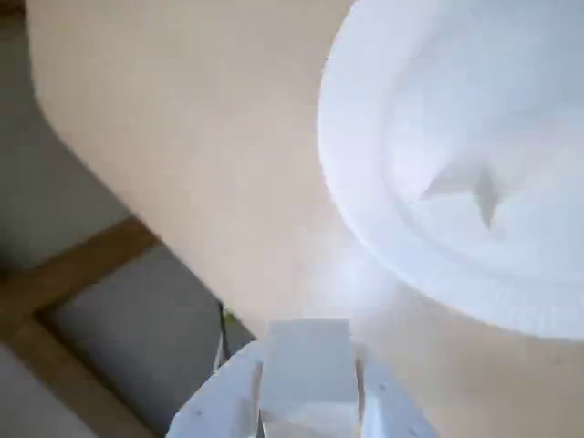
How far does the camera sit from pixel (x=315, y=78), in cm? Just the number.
16
